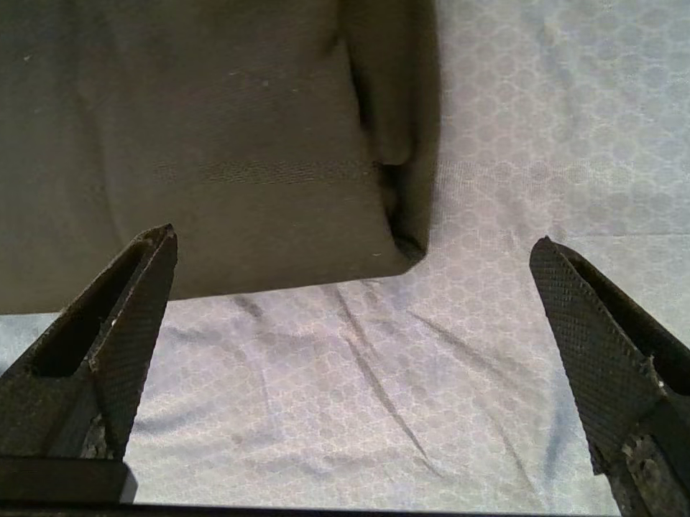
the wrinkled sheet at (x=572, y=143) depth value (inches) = 7.5
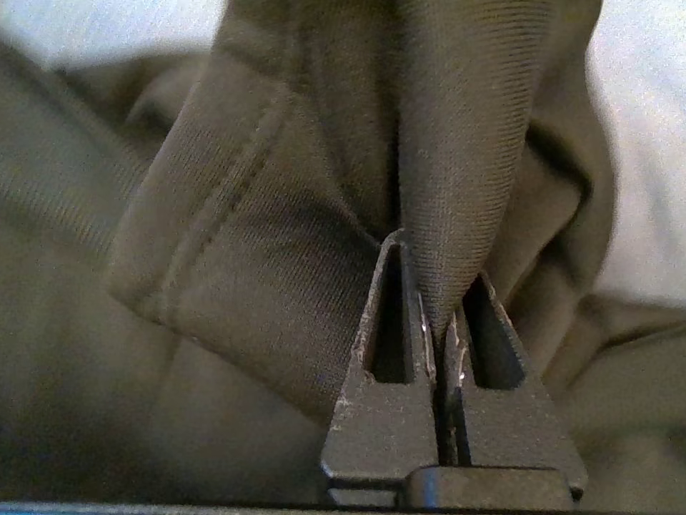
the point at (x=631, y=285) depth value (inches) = 8.5
